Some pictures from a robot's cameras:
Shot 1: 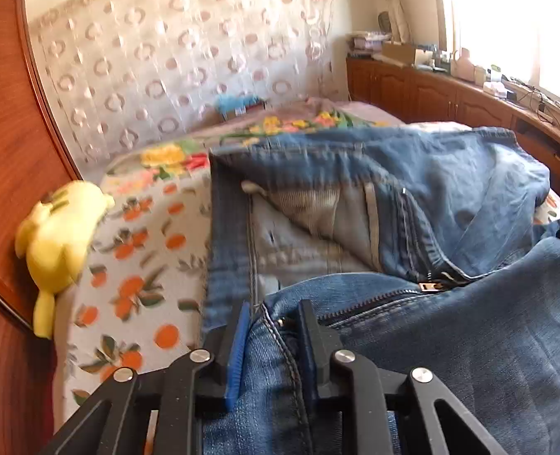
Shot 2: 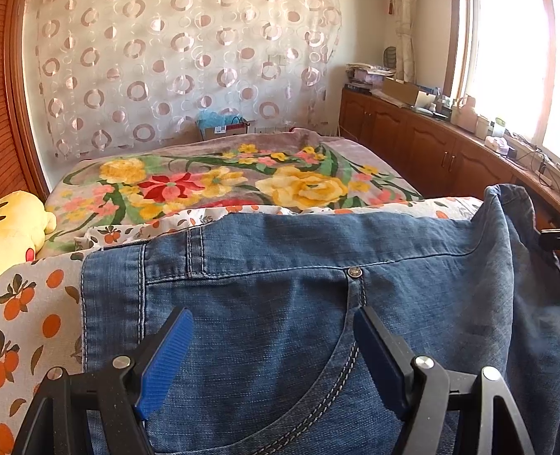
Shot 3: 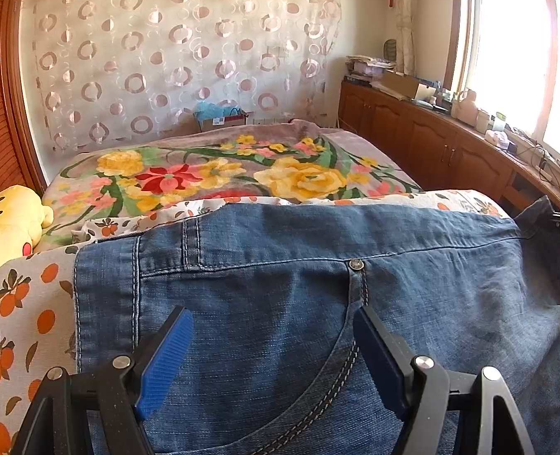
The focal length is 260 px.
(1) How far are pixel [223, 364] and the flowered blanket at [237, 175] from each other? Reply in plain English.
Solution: About 29.2 inches apart.
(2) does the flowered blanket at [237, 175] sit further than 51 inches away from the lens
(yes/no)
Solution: No.
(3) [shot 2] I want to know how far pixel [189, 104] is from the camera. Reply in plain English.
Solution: 61.0 inches.
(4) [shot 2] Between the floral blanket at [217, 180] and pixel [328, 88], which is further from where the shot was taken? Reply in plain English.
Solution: That's pixel [328, 88].
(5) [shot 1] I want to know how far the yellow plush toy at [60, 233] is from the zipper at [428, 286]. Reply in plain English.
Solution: 25.2 inches or so.
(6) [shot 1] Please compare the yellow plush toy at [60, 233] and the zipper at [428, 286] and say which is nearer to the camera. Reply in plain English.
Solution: The zipper is closest.
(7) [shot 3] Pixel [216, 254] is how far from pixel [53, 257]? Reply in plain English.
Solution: 6.2 inches or so.
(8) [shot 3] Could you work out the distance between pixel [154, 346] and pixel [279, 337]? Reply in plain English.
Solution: Roughly 2.8 inches in a straight line.
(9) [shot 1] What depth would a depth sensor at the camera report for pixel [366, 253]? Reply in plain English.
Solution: About 7.0 inches from the camera.
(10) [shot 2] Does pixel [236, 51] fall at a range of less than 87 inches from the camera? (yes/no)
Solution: Yes.
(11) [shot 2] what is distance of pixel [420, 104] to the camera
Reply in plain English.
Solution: Looks like 52.5 inches.
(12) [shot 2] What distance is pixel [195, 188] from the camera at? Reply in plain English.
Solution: It's 31.1 inches away.
